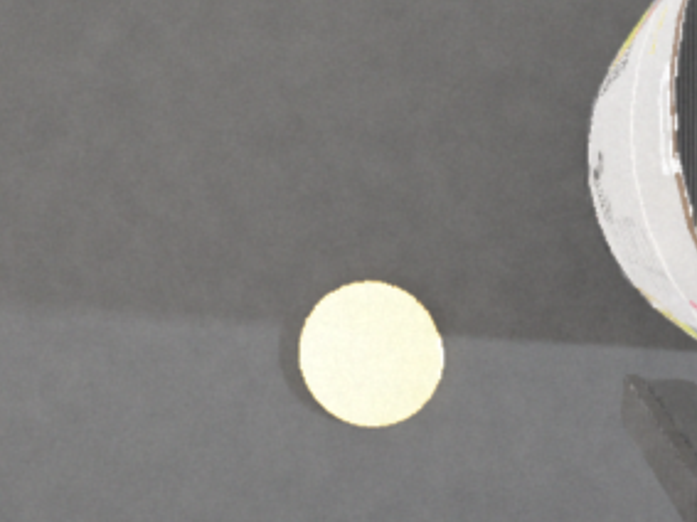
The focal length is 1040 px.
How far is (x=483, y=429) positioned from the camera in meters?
0.185

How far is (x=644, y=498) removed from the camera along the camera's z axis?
7.17 inches

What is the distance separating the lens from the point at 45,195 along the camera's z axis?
196 mm

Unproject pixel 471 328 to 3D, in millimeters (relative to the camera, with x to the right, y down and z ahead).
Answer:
(21, 12, 185)

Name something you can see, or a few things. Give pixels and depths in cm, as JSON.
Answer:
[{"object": "coin", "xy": [370, 353], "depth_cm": 18.6}]

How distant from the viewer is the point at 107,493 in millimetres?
196

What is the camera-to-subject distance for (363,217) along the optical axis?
18.7 centimetres

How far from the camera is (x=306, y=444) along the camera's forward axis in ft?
0.624

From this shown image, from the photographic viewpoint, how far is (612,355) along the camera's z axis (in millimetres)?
182

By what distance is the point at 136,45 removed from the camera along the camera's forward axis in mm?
192
